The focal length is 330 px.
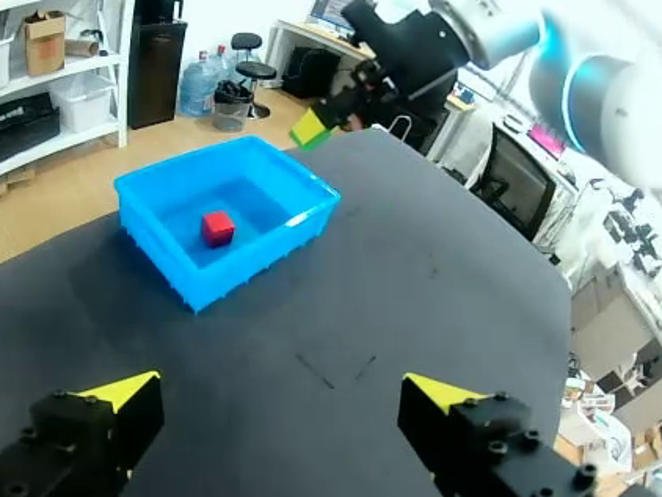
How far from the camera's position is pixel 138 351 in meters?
0.26

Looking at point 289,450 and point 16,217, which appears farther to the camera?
point 16,217

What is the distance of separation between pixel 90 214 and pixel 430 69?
1427 mm

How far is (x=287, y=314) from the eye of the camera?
1.155 feet

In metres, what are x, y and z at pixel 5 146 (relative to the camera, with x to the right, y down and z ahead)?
(-1.482, -0.510, 0.913)

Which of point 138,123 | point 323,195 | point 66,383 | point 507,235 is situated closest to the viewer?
point 66,383

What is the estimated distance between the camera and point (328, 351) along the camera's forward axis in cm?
33.7

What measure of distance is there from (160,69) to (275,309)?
1.86 metres

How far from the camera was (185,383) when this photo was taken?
0.846 feet

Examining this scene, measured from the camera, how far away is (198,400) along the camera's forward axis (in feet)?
0.83

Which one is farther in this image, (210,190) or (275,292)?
(210,190)

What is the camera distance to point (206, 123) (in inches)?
77.40

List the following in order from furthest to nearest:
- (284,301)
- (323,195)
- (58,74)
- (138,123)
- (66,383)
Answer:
(138,123)
(58,74)
(323,195)
(284,301)
(66,383)

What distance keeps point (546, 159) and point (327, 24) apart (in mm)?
2181

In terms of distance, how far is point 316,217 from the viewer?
1.307 ft

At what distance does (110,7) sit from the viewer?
1.15 metres

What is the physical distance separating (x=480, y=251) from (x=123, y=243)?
0.61 meters

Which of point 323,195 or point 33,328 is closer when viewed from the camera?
point 33,328

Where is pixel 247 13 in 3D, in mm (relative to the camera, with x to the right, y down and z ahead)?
(-551, -1782, 1966)

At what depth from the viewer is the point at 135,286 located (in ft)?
0.99

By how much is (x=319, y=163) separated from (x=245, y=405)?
459mm

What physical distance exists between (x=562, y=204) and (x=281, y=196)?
1348 mm

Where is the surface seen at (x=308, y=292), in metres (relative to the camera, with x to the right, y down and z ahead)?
(-0.026, 0.051, 0.385)
